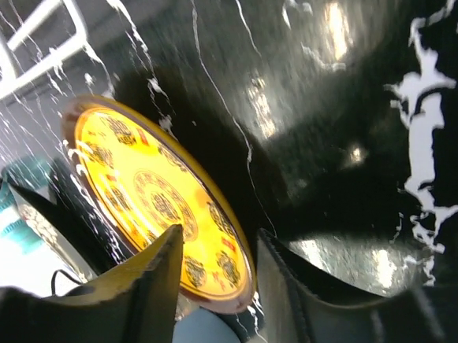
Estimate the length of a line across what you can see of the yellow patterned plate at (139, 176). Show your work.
Actual size: about 15.8 cm
Opposite edges: (78, 98), (245, 307)
Size in the image = sqrt((245 - 78)^2 + (307 - 98)^2) = 268 px
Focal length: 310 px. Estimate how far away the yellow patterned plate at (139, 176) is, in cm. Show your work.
Distance from the camera = focal length * actual size / size in the image = 310 * 15.8 / 268 = 18.3 cm
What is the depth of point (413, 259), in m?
0.102
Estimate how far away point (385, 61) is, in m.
0.074
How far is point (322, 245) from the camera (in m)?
0.127
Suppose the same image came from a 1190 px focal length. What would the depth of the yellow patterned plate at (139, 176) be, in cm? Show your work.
Distance from the camera = focal length * actual size / size in the image = 1190 * 15.8 / 268 = 70.2 cm
